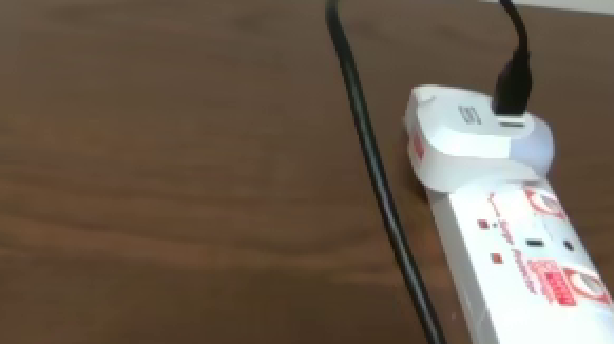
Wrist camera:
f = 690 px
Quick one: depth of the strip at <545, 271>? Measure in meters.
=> 0.305
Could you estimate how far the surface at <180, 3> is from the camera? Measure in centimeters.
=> 53.3
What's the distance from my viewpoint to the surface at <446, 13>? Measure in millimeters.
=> 567
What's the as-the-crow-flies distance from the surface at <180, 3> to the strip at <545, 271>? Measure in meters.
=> 0.353
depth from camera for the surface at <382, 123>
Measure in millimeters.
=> 429
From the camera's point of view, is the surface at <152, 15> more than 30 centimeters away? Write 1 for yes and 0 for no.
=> 1
